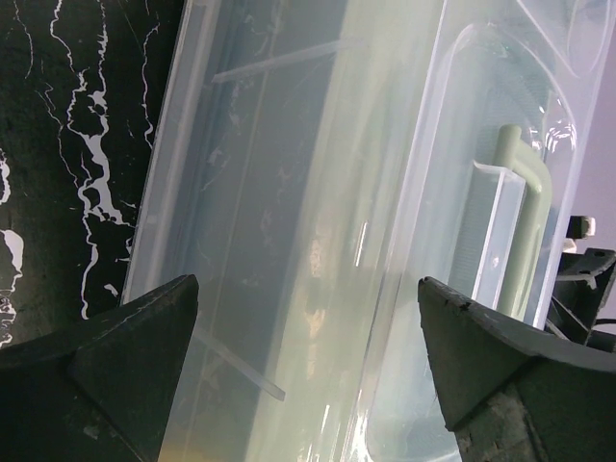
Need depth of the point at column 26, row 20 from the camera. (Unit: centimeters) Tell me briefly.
The z-distance from the camera to the point at column 26, row 20 is 21.9 cm.
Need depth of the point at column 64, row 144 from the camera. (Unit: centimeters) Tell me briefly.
The z-distance from the camera to the point at column 64, row 144 is 24.0 cm.
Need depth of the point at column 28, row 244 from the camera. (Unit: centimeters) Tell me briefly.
The z-distance from the camera to the point at column 28, row 244 is 23.6 cm.
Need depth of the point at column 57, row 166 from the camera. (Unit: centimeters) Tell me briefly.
The z-distance from the camera to the point at column 57, row 166 is 23.9 cm.
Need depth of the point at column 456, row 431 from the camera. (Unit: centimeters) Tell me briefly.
The z-distance from the camera to the point at column 456, row 431 is 10.7 cm.
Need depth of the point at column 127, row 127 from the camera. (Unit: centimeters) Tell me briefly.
The z-distance from the camera to the point at column 127, row 127 is 26.1 cm.
